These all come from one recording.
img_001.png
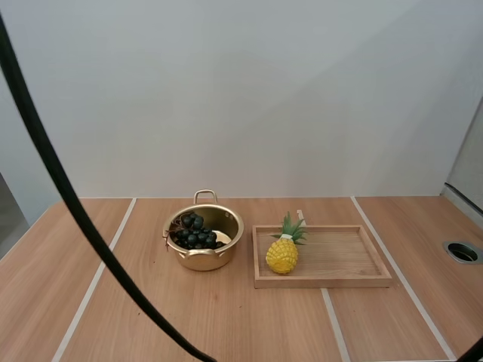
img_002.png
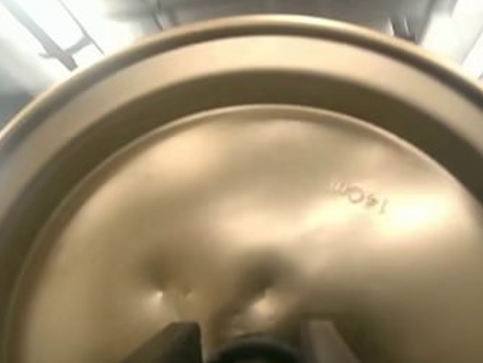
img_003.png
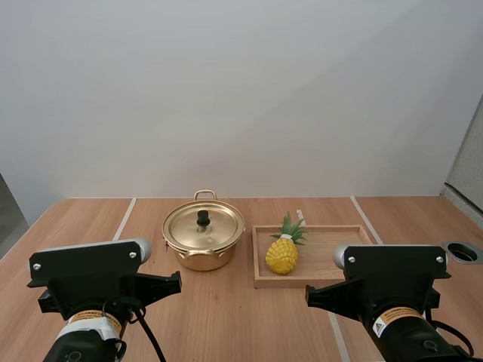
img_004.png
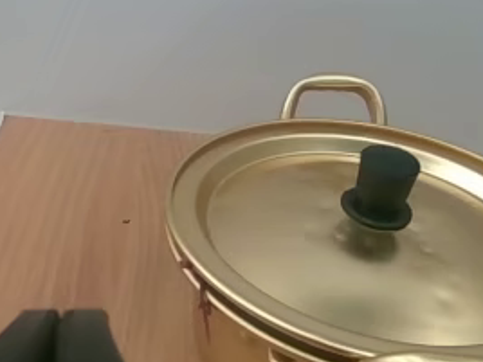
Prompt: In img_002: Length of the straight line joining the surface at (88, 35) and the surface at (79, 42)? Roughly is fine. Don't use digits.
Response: Four centimetres

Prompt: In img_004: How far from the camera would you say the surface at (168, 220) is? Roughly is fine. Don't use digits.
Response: Twenty-seven centimetres

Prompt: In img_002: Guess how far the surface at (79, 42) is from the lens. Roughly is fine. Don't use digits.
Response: Two hundred twenty-two centimetres

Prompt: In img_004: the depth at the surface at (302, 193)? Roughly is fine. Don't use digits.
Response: Thirty-one centimetres

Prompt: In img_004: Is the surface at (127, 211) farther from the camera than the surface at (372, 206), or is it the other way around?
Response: The surface at (127, 211)

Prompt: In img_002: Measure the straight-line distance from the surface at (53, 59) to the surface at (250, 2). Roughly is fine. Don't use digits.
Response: Eighty-six centimetres

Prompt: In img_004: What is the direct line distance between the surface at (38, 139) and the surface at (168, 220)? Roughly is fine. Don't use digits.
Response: Twenty-three centimetres

